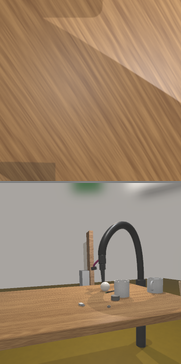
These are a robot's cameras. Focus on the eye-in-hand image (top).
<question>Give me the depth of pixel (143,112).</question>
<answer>~0.136 metres</answer>
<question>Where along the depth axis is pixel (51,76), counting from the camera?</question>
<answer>~0.135 metres</answer>
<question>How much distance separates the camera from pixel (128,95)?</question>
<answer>~0.135 metres</answer>
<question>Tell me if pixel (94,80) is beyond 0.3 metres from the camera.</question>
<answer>No</answer>
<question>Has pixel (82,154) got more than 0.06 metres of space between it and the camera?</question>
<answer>Yes</answer>
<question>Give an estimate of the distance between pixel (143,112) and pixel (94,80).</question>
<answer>~0.029 metres</answer>
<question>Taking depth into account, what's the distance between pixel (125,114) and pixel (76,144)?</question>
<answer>~0.029 metres</answer>
